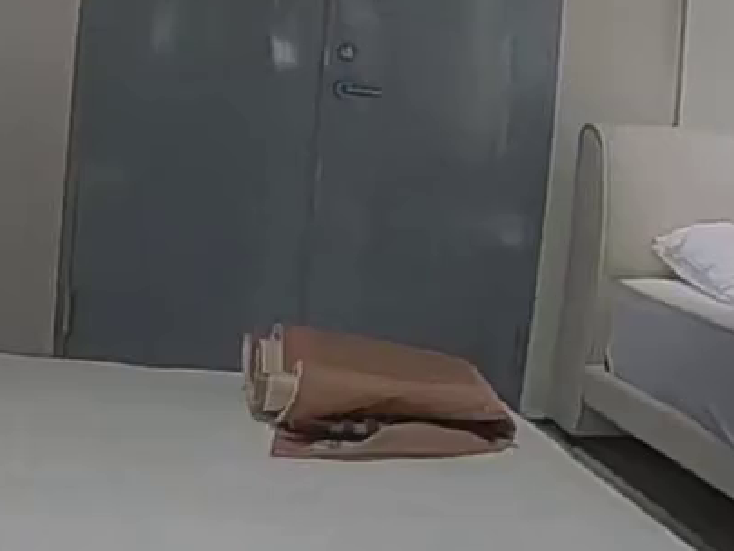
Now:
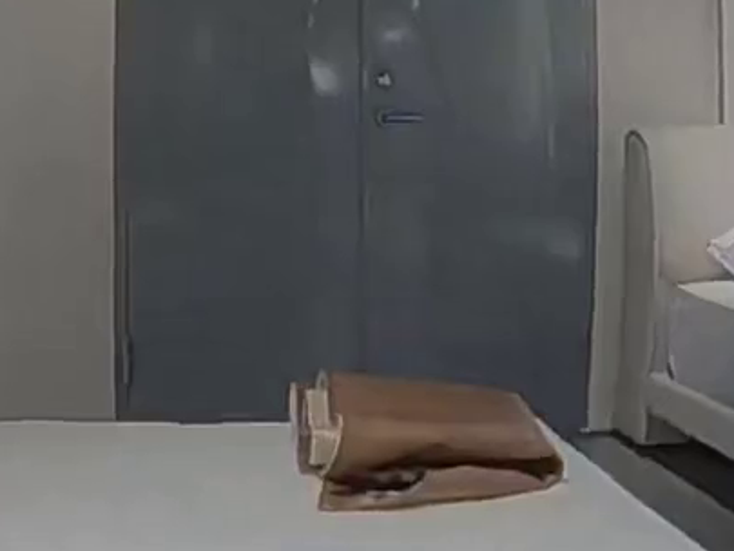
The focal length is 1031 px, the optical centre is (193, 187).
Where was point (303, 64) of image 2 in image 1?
[265, 36]
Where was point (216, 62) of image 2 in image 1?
[180, 21]
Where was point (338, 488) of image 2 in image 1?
[291, 436]
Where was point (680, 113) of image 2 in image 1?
[637, 113]
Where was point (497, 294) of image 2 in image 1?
[440, 276]
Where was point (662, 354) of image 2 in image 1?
[600, 346]
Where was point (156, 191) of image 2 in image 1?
[110, 145]
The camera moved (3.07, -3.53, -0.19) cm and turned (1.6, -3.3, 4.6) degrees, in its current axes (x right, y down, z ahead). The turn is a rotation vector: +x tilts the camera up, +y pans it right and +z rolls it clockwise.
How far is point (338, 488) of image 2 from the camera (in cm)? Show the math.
In image 1: (291, 436)
Lens distortion: too large to triangulate
Depth by eye ≈ 107.0 cm
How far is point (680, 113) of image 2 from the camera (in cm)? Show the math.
In image 1: (637, 113)
Lens distortion: too large to triangulate
Depth by eye ≈ 300.2 cm
